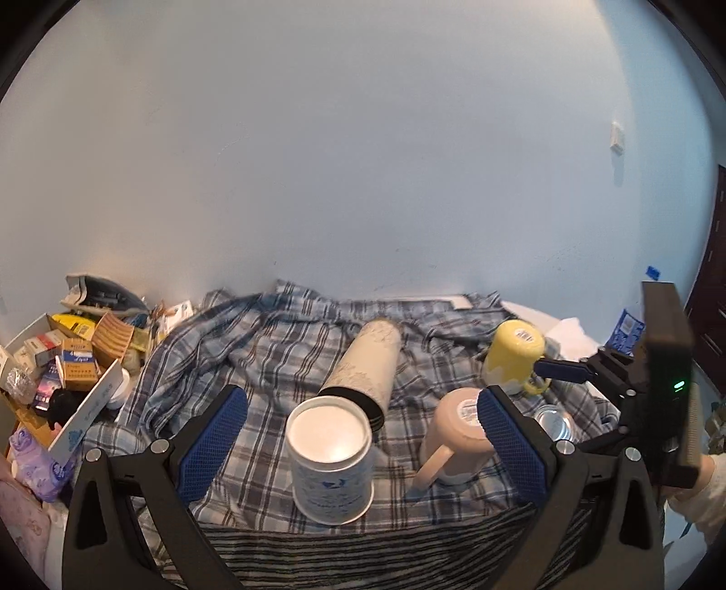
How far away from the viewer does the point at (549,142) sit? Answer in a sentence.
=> The depth is 18.2 in.
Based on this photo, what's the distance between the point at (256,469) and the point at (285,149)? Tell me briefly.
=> About 18.7 in, straight-line.
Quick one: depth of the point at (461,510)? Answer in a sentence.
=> I'd say 8.9 in.
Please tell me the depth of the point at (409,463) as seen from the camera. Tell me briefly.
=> Estimated at 11.2 in.
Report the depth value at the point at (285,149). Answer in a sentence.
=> It's roughly 16.0 in from the lens.
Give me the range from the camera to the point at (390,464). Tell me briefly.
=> 10.7 in from the camera.
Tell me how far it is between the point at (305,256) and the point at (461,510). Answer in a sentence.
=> They're about 19.0 in apart.
